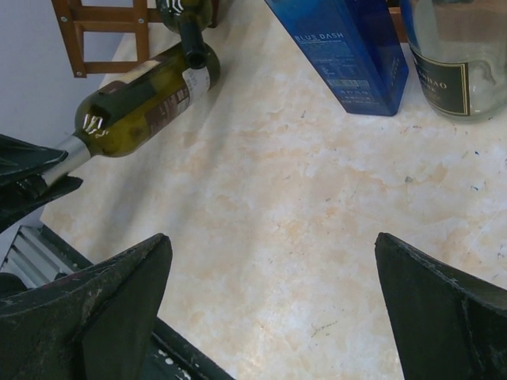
distance gripper fingertips→the blue box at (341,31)? Use cm. Just the number.
17.7

Estimate the straight-line distance from the gripper tips to the wine bottle at (127,111). Use cm. Just the number.
29.3

